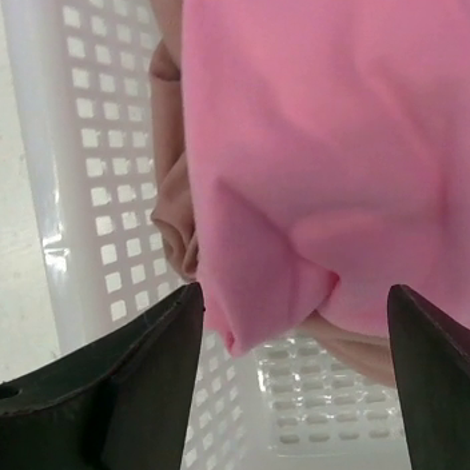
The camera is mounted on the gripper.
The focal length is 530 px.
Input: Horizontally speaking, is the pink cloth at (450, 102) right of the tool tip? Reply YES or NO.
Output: YES
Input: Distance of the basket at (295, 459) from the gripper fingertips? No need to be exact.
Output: 0.17 m
